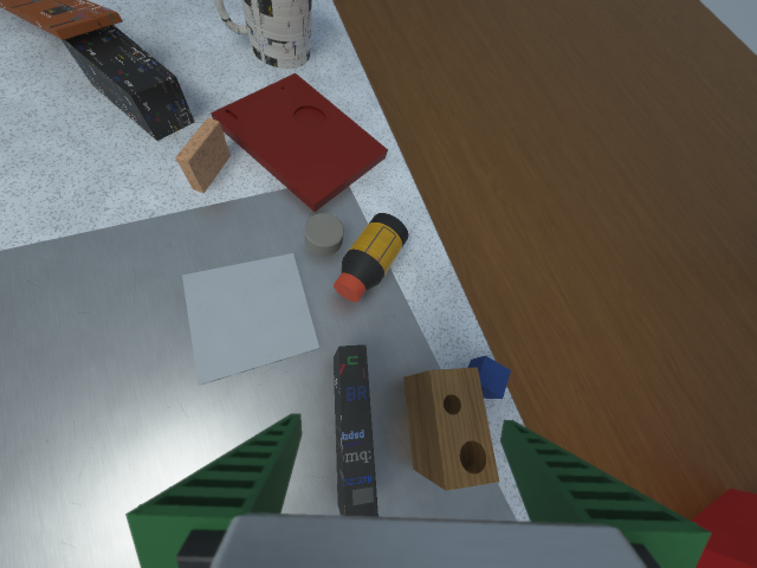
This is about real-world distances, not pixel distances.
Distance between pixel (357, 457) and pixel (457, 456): 7.1 cm
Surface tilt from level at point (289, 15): 88°
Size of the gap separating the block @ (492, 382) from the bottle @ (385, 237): 12.7 cm
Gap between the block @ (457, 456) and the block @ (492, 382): 2.0 cm
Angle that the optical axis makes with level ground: 65°
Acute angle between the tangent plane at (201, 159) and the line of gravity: 0°
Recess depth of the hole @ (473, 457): 2.5 cm
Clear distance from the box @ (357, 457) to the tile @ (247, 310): 1.6 cm
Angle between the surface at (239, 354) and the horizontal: 0°
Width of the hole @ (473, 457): 2.1 cm
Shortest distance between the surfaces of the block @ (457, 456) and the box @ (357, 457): 4.7 cm
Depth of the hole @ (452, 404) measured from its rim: 1.8 cm
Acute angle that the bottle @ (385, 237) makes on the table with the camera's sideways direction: 60°
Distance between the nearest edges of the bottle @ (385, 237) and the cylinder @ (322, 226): 1.4 cm
